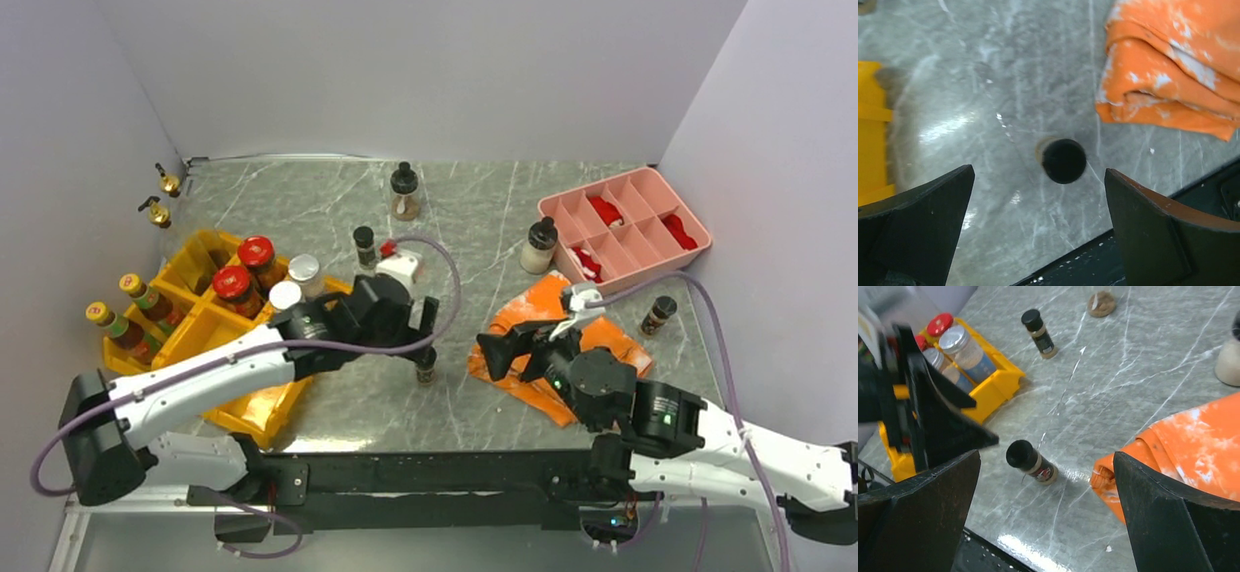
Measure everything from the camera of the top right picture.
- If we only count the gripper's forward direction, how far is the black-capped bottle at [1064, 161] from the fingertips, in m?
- About 0.040 m
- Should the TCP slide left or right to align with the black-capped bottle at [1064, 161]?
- Right
